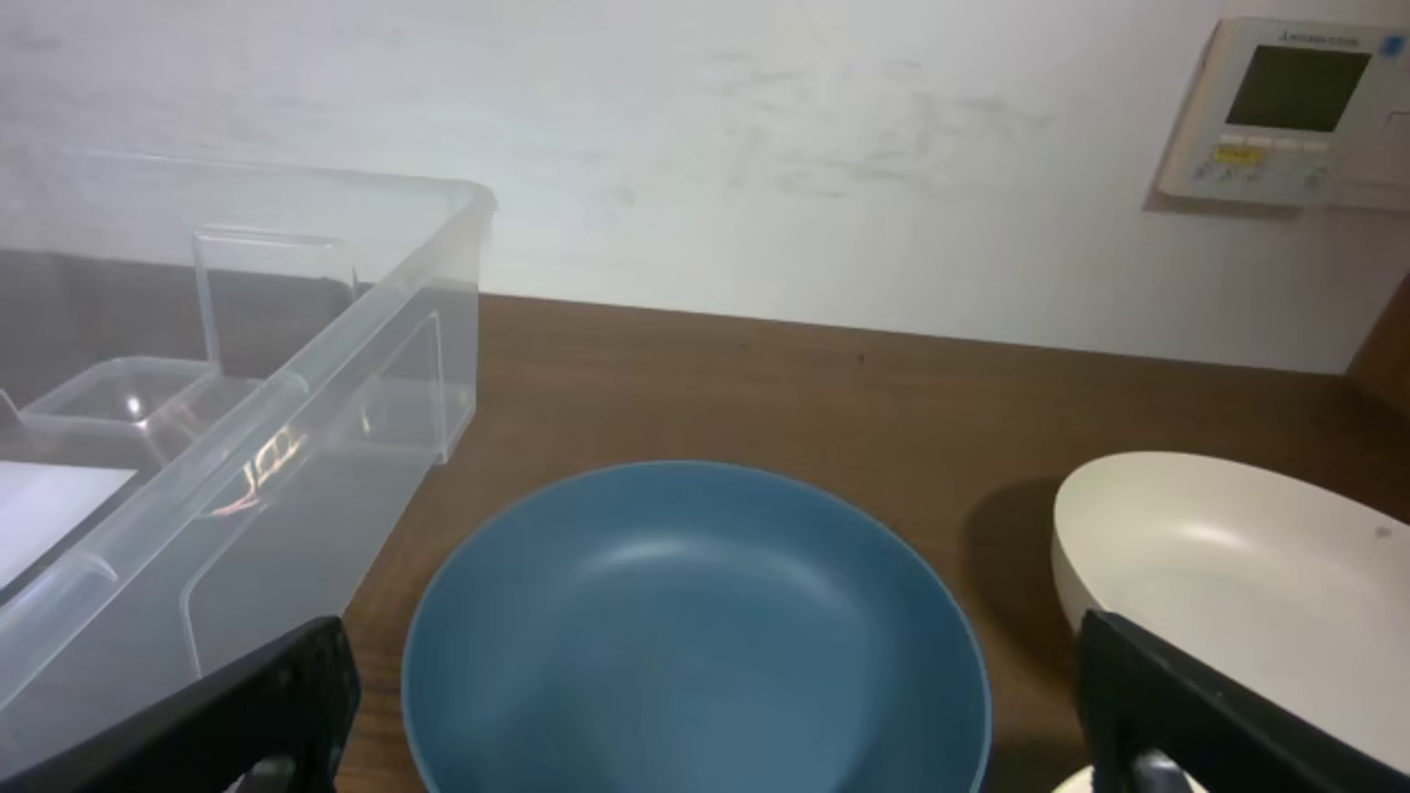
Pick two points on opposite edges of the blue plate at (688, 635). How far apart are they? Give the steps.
True size ≈ 20.3 cm
Opposite edges: (413, 627), (968, 627)
Size in pixels = 968 − 413 = 555 px
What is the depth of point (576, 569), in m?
0.328
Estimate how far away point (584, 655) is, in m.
0.301
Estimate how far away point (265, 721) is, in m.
0.078
